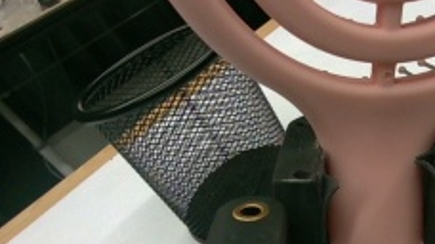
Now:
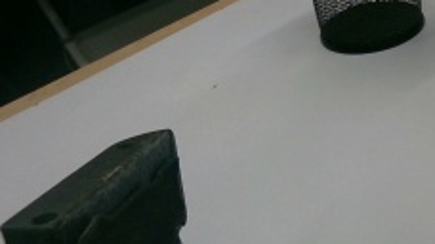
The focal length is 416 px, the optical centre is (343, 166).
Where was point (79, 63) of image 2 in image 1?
[59, 169]
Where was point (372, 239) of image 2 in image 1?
out of view
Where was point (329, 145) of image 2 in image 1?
out of view
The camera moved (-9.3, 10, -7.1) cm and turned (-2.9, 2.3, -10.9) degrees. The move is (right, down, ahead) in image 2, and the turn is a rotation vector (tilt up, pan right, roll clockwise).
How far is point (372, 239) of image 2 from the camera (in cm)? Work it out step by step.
Match in image 1: out of view, so can't triangulate
Estimated depth ≈ 17.7 cm
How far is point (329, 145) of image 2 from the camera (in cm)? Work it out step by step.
Match in image 1: out of view, so can't triangulate
Estimated depth ≈ 23.2 cm
